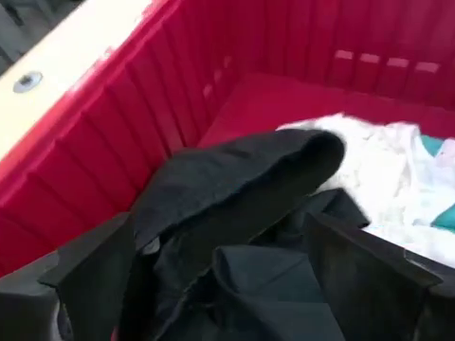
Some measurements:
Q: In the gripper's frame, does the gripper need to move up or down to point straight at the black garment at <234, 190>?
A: Shift down.
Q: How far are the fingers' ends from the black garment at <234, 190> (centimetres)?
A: The gap is 17.1 cm.
